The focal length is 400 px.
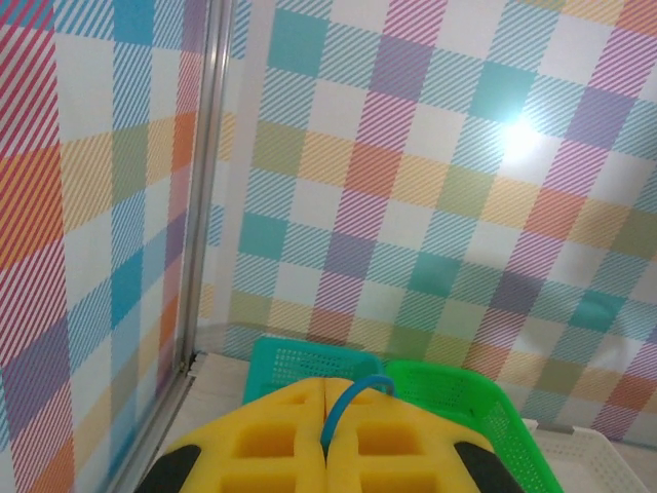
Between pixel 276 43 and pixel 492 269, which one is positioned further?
pixel 492 269

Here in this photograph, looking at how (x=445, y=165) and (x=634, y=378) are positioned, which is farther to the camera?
(x=634, y=378)

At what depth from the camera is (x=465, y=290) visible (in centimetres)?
81.7

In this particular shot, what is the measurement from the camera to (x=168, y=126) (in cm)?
56.8

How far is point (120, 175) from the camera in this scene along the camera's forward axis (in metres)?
0.46

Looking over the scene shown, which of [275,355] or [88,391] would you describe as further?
[275,355]

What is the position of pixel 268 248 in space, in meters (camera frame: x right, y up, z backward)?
(-0.108, 0.000, -0.803)

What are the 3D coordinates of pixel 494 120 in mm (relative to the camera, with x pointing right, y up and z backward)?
(295, 218, -688)

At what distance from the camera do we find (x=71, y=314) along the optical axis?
1.382ft

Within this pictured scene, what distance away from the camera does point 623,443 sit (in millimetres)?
943

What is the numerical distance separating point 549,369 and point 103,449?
0.88m

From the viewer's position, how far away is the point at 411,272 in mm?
808

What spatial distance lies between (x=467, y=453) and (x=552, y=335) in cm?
92.8

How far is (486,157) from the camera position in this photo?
0.71m

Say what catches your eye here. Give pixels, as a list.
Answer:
- blue cable (361, 386)

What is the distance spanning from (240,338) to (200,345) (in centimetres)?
9.6

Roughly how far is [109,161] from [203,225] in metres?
0.34

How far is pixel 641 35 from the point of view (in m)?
0.63
